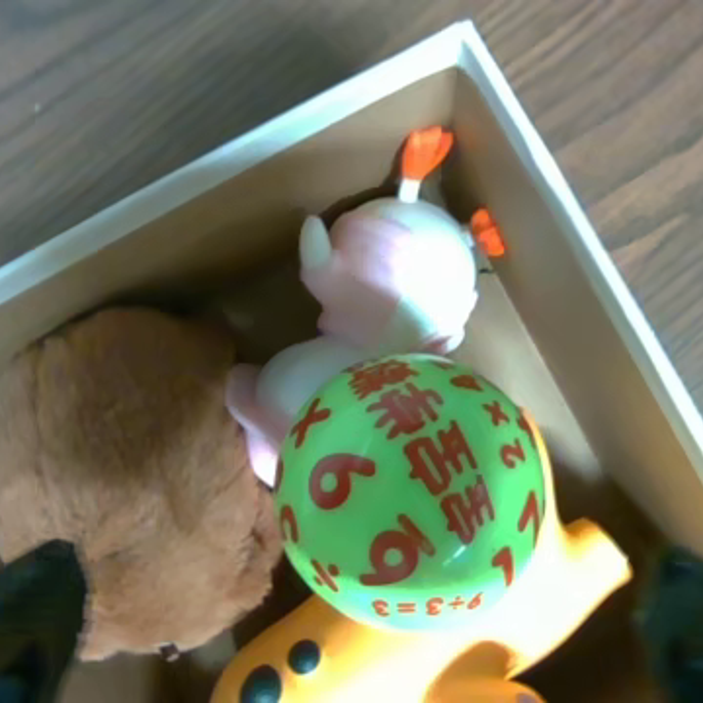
The tan furry toy @ (116, 471): left or right of the hand? Answer: Left
Do you know how far the fingertips are from the green ball-like toy @ (411, 496)? Answer: About 0.026 m
Q: lateral offset of the yellow-orange toy @ (323, 661) from the end effector's fingertips. Answer: 0.007 m left
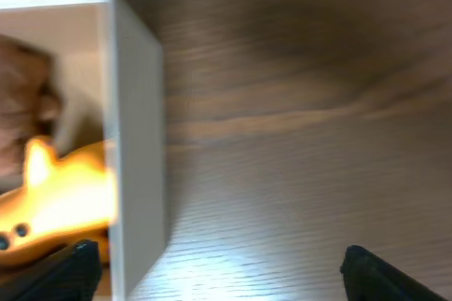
The yellow-orange toy @ (55, 212): left or right of the hand? Answer: Left
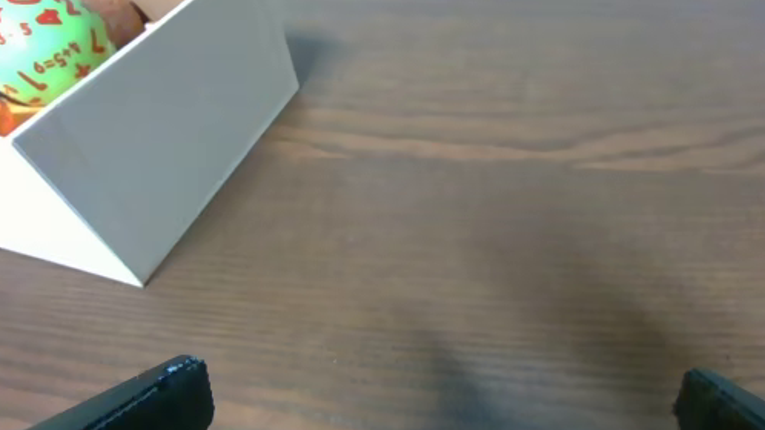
The green ball-like toy @ (36, 39): left or right of the hand? Answer: Left
